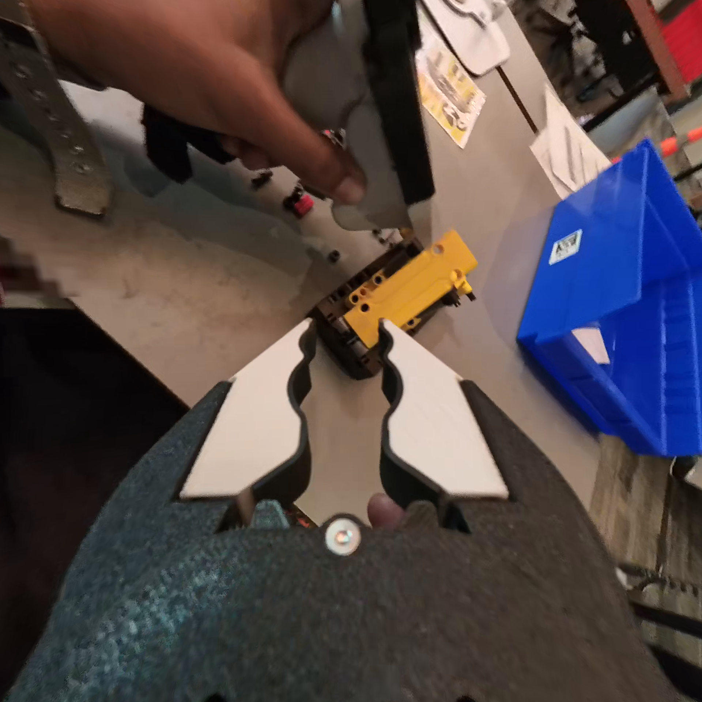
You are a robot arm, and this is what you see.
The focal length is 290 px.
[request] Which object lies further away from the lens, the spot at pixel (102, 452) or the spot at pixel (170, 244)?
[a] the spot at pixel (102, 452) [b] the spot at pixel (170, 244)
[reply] a
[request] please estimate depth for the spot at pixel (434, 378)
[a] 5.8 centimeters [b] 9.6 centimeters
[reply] b
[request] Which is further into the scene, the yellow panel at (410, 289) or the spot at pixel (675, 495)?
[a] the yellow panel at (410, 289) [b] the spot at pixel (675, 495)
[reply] b
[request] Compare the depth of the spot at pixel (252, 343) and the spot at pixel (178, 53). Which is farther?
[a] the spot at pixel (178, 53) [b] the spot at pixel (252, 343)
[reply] b
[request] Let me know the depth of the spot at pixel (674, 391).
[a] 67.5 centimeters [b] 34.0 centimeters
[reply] b
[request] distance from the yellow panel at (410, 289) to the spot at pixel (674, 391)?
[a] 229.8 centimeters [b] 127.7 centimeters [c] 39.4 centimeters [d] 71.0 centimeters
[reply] c
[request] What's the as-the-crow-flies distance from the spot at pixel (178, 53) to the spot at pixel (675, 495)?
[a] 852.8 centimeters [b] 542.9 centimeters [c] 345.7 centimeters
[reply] c
